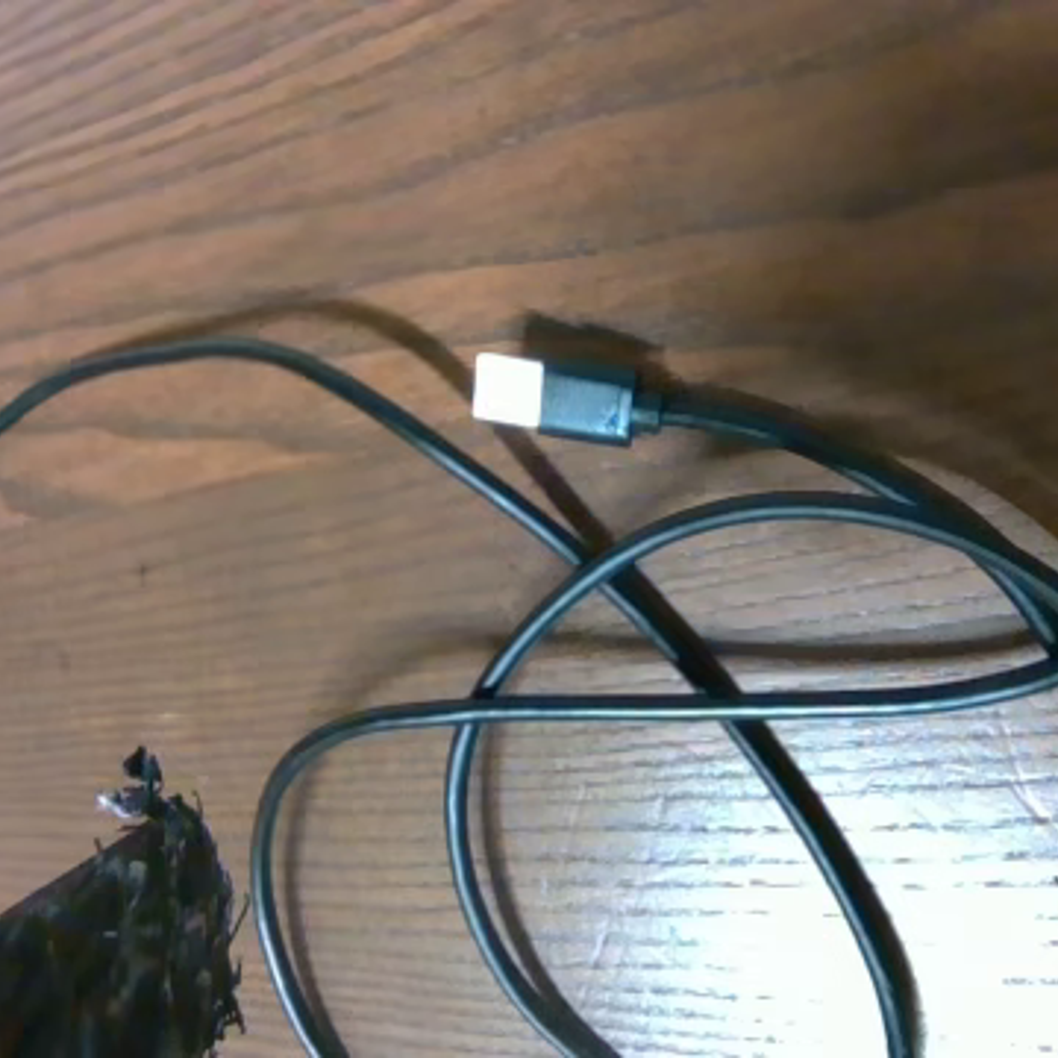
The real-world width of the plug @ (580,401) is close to 1.3 cm.
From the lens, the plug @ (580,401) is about 17.0 cm away.
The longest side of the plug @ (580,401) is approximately 3.5 cm.
